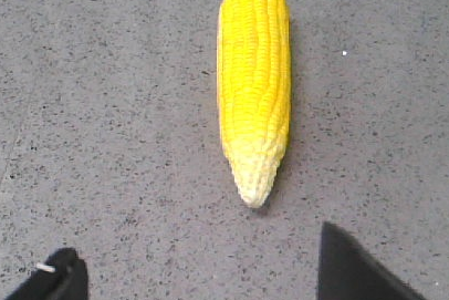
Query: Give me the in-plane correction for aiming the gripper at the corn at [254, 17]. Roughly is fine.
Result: right 3 cm / up 2 cm
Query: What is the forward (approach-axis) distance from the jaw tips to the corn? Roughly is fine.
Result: approx. 27 cm
